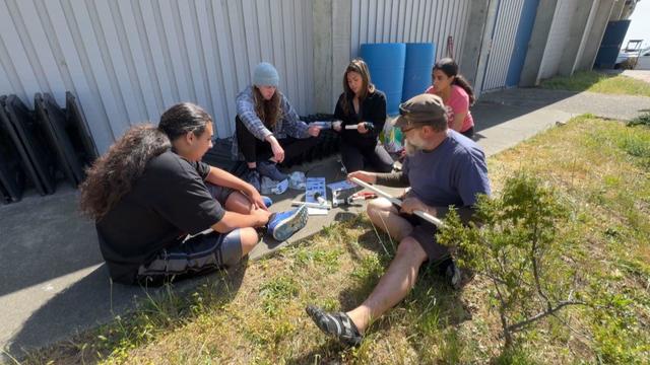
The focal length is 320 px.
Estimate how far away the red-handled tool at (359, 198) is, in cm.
318.0
